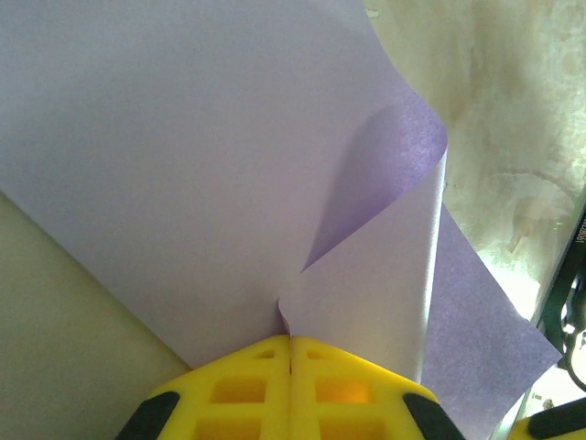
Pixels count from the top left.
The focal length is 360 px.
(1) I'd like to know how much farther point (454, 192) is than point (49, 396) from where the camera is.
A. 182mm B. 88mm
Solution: B. 88mm
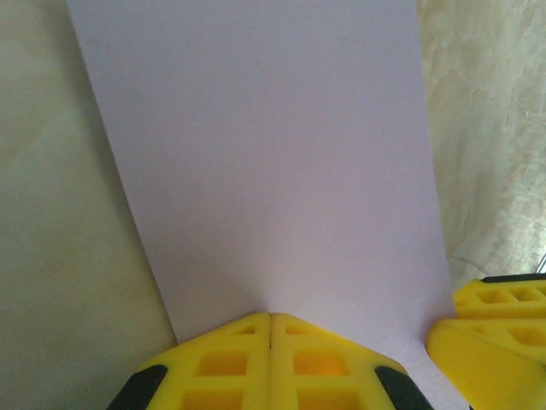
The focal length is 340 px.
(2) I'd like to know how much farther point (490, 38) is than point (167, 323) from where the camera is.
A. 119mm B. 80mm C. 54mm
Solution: B. 80mm
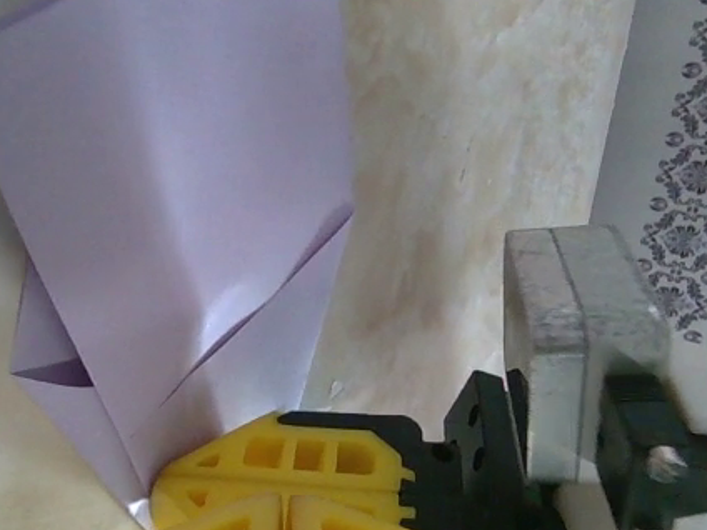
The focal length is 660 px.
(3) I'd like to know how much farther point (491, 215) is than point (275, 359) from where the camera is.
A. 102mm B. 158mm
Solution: B. 158mm
